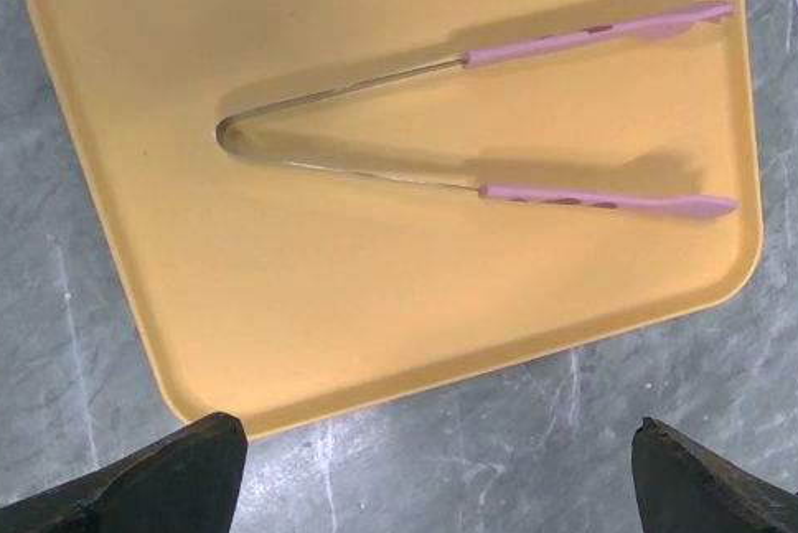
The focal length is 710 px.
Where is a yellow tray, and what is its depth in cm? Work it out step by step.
Location: (332, 291)
Edges: (91, 188), (757, 188)
Size in pixels = 757 - 91 = 666 px
Real size ≈ 31.7 cm
Distance from the camera = focal length × real size / size in pixels = 710 × 31.7 / 666 = 33.8 cm
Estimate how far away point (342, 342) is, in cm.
33.9
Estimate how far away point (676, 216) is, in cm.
37.0
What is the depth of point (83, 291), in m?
0.305
